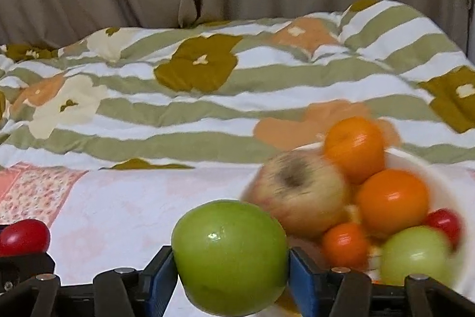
In the image, going from the green apple seen at (230, 249) to the large apple seen at (297, 186), is the direction up or down?
up
Direction check: does moving the white bowl seen at (442, 196) to the green apple seen at (230, 249) mean going left or right in the image?
left
Would the green apple seen at (230, 249) turn out too wide for fingers spreading to 2 centimetres?
yes
If the robot picked up the large apple seen at (297, 186), would it need to carry it left or right to reach the white bowl seen at (442, 196)?
right
Would a robot that picked up the green apple seen at (230, 249) and carried it to the large apple seen at (297, 186) need to move it farther from the camera or closer to the camera?
farther
quick depth q: does the white bowl seen at (442, 196) need to go farther from the cam or closer to the cam to get to the green apple seen at (230, 249)?
closer
